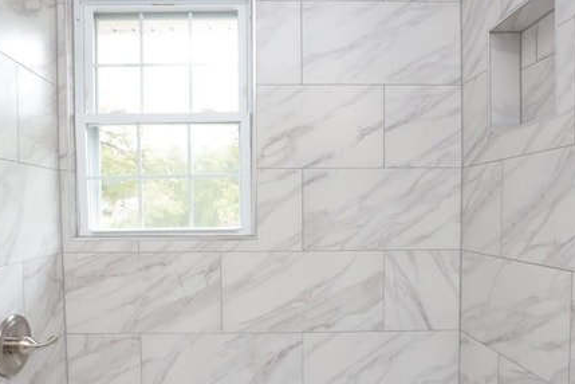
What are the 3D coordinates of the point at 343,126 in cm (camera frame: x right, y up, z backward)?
(23, 27, -165)

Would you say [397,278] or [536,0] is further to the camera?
[397,278]

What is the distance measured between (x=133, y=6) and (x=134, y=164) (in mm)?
684

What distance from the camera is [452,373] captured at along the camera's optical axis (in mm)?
1671

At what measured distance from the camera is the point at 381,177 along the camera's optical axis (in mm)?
1660

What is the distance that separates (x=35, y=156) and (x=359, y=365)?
1.52m

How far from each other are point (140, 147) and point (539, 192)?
4.85ft

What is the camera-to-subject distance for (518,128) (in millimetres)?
1310

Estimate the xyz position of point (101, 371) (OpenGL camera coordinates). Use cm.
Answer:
(-78, -75, -155)

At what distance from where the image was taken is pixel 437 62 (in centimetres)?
169

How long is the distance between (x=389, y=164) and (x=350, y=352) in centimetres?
80

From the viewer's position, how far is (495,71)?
1484 mm

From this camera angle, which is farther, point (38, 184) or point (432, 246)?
point (432, 246)

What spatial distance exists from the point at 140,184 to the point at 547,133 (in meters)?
1.48

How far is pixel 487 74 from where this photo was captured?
1.50 meters

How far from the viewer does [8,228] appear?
1.22 meters

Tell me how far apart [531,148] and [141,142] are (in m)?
1.45

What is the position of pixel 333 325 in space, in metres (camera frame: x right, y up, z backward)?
(0.19, -0.56, -1.63)

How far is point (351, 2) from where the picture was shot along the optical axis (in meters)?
1.67

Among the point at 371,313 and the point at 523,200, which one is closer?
the point at 523,200

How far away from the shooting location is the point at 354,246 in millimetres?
1642
